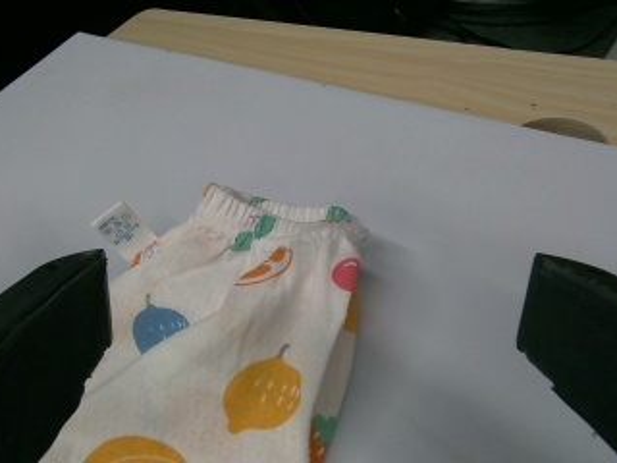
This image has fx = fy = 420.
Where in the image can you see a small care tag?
(118, 228)
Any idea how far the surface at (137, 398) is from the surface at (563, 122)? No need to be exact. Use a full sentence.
distance from the surface at (137, 398) to the surface at (563, 122) is roughly 269 millimetres
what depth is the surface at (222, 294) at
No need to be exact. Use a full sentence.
The surface at (222, 294) lies at roughly 193 millimetres from the camera.
